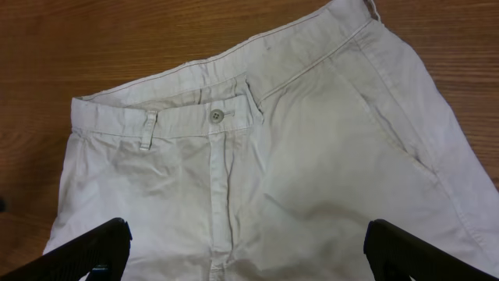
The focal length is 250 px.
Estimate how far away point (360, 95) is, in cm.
27.2
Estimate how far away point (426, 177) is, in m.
0.24
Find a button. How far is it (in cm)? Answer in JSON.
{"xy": [215, 114], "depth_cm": 31.2}
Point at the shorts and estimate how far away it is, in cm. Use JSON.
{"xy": [290, 140], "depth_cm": 28.4}
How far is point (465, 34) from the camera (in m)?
0.26
